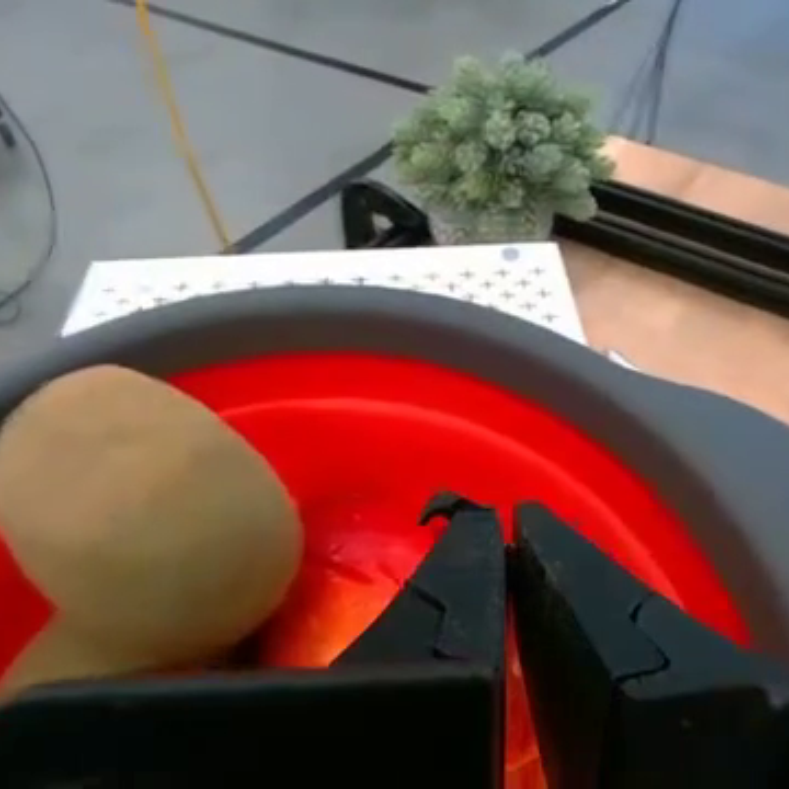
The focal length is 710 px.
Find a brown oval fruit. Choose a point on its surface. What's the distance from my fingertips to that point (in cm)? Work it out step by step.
Where the fingertips would meet: pixel (505, 525), depth ≈ 11.0 cm
Brown oval fruit: pixel (143, 516), depth ≈ 12.1 cm
Forward = object depth - fingertip depth = 12.1 - 11.0 = 1.1 cm
Right of the fingertips ≈ -6.1 cm
Down from the fingertips ≈ 0.1 cm
Total distance = √(forward² + right² + down²) = √(1.1² + (-6.1)² + 0.1²) = 6.2 cm
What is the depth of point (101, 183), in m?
2.258
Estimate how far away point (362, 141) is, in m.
2.455
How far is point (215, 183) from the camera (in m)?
2.276
